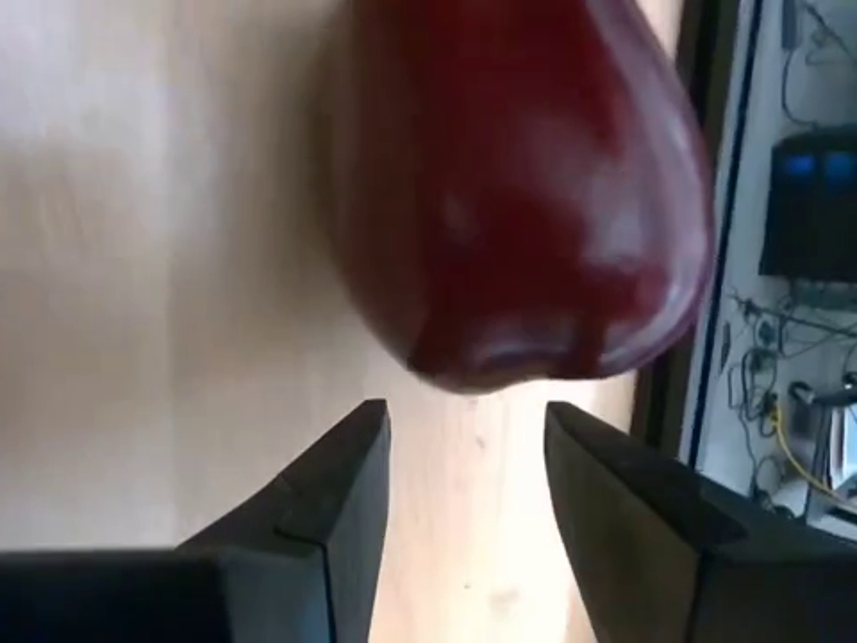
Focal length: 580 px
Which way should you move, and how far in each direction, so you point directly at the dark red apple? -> Translate 0.007 m right and 0.039 m up.
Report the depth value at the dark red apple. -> It's roughly 0.094 m from the lens.
